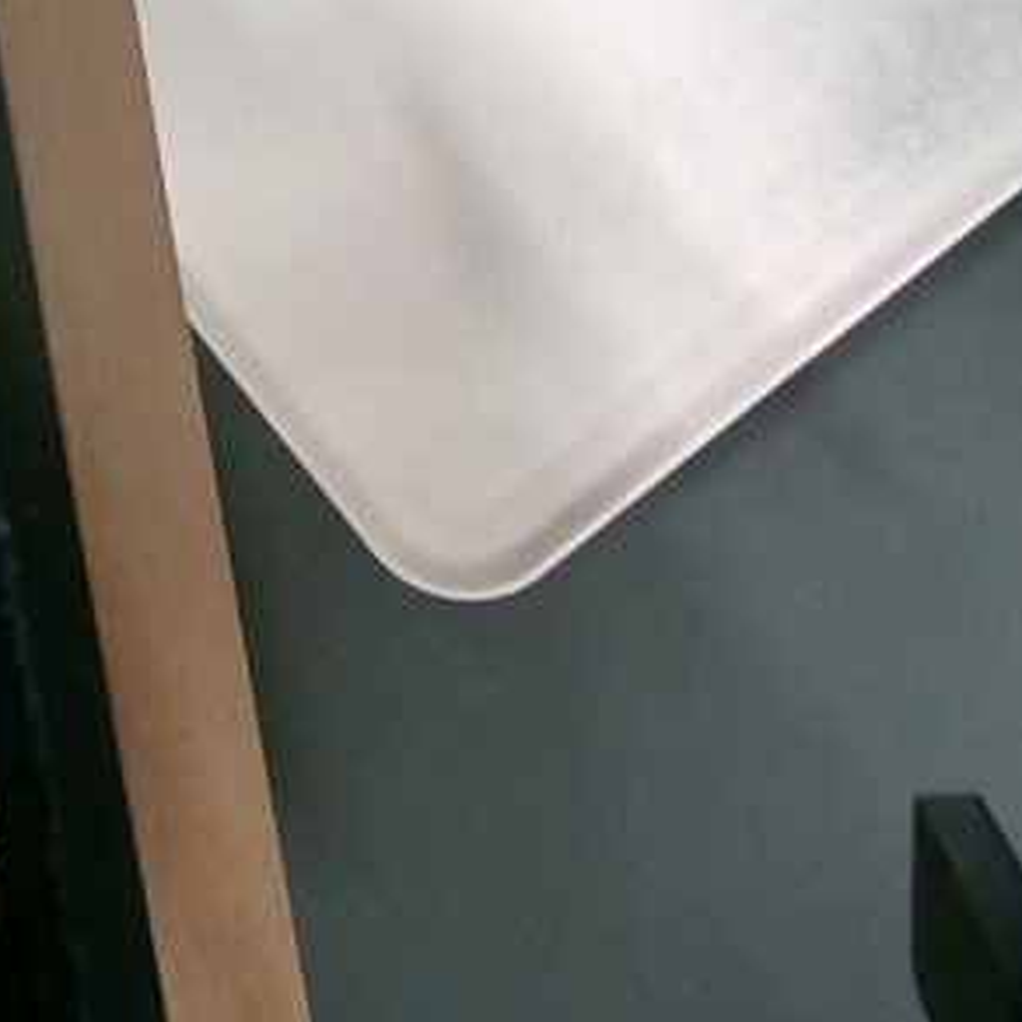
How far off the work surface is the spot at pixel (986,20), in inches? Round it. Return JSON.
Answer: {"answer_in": 0}
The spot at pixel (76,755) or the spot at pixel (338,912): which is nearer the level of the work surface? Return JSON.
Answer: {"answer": "spot at pixel (338,912)"}
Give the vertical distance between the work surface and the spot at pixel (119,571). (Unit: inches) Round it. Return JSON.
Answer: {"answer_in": 8}
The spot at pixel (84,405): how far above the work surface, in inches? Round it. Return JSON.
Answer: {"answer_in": 8}
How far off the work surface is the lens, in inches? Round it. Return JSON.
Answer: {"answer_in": 14}
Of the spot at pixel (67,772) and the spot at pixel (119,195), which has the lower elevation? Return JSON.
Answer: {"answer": "spot at pixel (119,195)"}
